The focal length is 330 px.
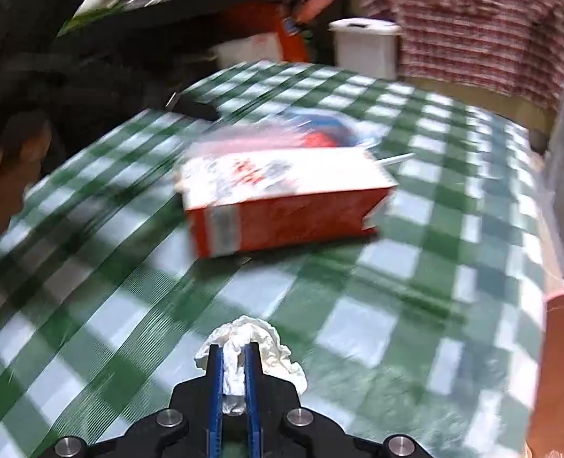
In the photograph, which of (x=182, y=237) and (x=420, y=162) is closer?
(x=182, y=237)

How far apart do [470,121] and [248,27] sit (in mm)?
607

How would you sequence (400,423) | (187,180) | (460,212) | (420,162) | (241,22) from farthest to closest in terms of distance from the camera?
(241,22), (420,162), (460,212), (187,180), (400,423)

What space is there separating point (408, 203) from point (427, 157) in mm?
83

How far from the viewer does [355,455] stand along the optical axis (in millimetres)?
60

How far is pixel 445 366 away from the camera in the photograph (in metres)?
0.138

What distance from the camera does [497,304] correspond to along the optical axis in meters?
0.161

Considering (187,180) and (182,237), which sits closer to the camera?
(187,180)

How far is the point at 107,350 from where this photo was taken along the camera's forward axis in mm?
150

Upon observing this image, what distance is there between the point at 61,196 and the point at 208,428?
0.296 m

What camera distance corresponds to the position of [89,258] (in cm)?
20.3

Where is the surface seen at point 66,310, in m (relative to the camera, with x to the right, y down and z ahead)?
(-0.135, 0.049, 0.170)

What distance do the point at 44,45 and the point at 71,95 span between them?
0.142 ft

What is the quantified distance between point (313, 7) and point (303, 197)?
966 millimetres

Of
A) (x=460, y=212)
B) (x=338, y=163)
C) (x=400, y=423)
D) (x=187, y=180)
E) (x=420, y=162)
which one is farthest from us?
(x=420, y=162)

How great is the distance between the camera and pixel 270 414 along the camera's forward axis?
78 millimetres

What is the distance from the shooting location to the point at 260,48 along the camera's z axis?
0.705m

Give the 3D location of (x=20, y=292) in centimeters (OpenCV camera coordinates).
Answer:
(-19.1, 4.1, 18.1)

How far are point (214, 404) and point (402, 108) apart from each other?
39.7 centimetres

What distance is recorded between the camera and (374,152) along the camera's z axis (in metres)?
0.291

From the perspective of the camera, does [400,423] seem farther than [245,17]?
No

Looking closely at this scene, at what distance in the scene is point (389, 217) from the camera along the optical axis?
0.222 metres

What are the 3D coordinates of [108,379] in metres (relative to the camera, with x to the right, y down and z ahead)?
(-0.088, 0.076, 0.138)
